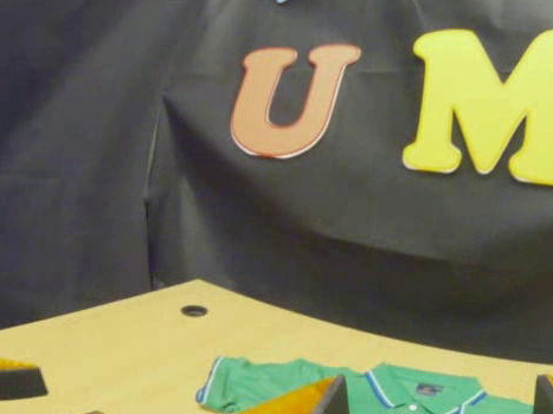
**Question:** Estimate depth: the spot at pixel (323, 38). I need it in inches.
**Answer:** Somewhere near 30.6 inches.

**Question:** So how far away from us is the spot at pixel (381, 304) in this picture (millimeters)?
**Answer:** Around 673 millimeters.

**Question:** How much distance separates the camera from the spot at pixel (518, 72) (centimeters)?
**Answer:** Around 49.3 centimeters.

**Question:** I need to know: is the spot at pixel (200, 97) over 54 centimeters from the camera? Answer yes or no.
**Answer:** Yes

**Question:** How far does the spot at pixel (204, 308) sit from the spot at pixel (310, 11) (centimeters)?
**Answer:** I'd say 78.7 centimeters.

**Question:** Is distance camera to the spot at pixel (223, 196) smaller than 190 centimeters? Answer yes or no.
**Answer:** Yes

